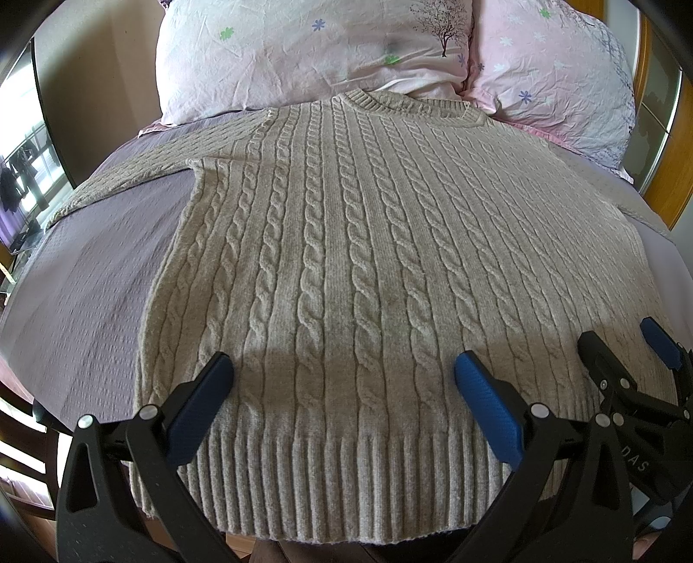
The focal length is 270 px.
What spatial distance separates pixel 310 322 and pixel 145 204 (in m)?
0.20

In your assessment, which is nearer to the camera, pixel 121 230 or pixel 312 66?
pixel 121 230

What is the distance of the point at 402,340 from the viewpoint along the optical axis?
0.351ft

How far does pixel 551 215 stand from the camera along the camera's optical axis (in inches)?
6.81

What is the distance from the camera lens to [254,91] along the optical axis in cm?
27.9

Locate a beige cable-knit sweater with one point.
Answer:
(346, 269)

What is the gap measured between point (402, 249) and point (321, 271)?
4.5cm

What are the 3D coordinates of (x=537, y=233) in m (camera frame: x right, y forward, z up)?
(0.145, 0.155, 0.038)

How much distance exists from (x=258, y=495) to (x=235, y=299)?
0.285 ft

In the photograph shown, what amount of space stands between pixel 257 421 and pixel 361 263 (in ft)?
0.28

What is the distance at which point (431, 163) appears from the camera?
20.1cm

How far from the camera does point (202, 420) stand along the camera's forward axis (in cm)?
7.1

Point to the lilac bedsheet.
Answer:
[90, 277]

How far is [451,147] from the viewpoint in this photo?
23.0 cm

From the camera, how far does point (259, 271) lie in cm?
12.7

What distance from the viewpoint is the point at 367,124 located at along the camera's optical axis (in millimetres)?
253

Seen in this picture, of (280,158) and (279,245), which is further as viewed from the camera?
(280,158)

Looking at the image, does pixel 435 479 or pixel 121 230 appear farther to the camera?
pixel 121 230

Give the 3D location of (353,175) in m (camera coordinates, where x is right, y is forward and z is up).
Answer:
(0.008, 0.180, 0.079)
